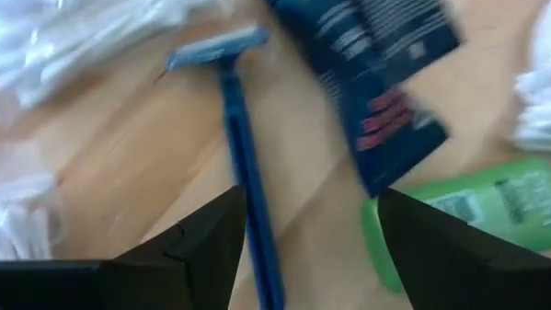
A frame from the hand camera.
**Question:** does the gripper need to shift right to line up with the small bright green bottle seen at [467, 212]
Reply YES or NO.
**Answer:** YES

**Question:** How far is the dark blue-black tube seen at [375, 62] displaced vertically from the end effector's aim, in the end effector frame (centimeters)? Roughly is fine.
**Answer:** up 5 centimeters

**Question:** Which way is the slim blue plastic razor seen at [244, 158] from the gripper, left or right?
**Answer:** left

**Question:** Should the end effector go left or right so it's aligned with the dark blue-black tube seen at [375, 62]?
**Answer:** right

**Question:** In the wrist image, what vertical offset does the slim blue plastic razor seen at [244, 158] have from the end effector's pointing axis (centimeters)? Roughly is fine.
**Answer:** up 1 centimeter

